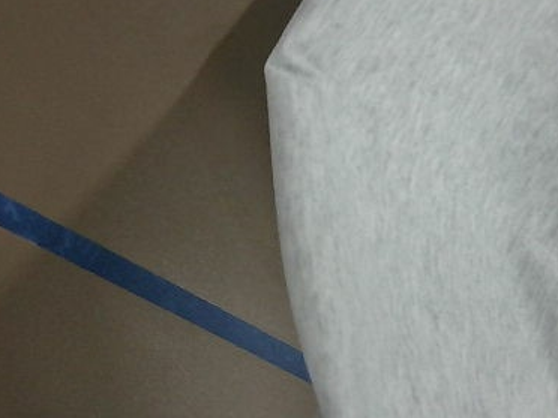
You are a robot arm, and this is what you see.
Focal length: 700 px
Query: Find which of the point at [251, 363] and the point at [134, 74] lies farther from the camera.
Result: point at [251, 363]
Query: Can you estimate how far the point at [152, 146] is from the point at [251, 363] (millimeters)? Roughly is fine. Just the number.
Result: 101
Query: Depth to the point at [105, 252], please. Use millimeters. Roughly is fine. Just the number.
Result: 256
